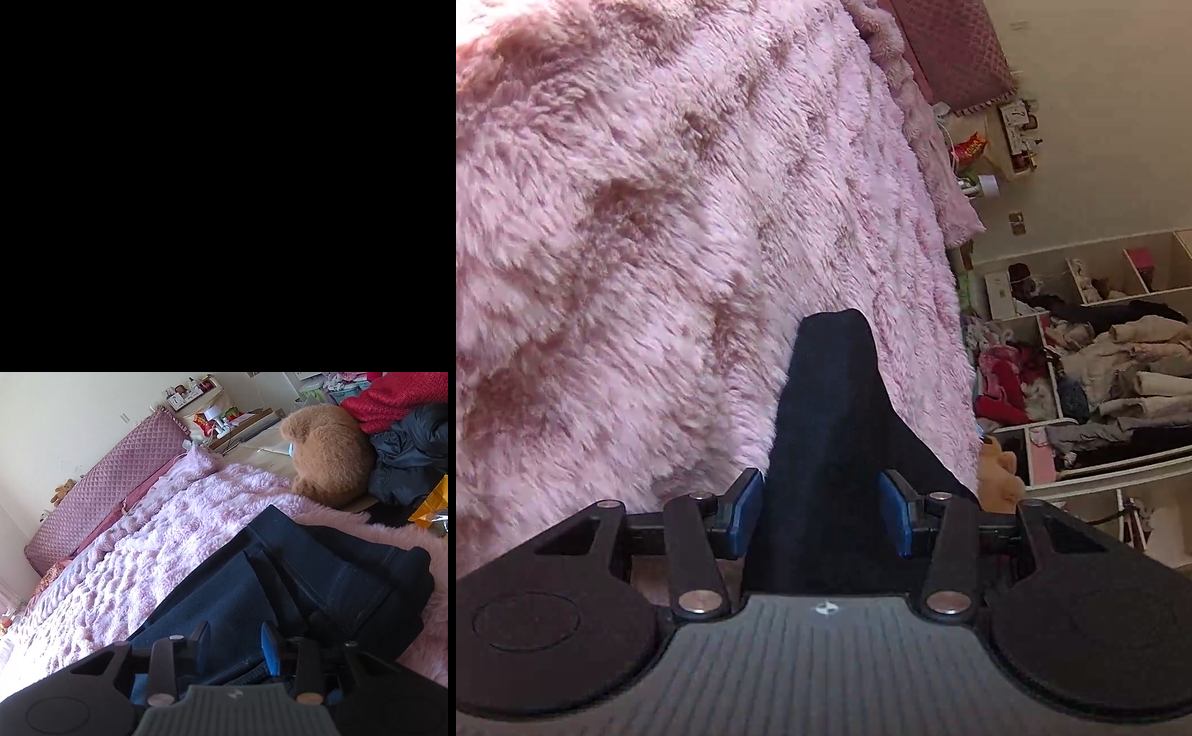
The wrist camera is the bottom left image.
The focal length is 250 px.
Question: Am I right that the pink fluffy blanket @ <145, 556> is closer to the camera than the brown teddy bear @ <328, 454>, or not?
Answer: No.

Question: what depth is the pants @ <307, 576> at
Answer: Approx. 15.8 centimetres.

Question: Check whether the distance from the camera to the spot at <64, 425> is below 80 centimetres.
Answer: No.

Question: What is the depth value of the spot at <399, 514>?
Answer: Approx. 21.9 centimetres.

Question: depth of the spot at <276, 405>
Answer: Approx. 208.1 centimetres.

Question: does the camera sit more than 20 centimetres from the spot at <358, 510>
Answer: Yes.

